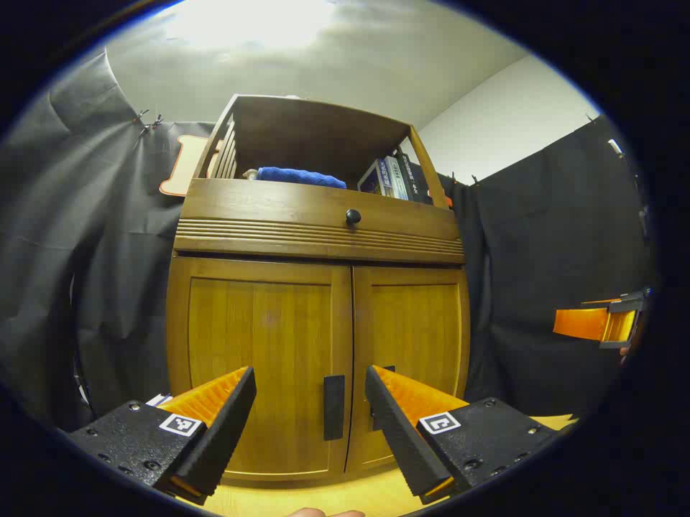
(1) From this vantage point, how far off is the point at (286, 92)?
Solution: 130.2 centimetres
(2) For this image, determine the depth of the point at (316, 136).
Solution: 66.0 centimetres
(3) Which of the point at (401, 107) or the point at (406, 242) is the shorter distance from the camera?
Solution: the point at (406, 242)
(4) What depth does the camera see the point at (486, 354) at?
Solution: 98.3 centimetres
(5) camera distance: the point at (433, 408) less than the point at (440, 233)?
Solution: yes
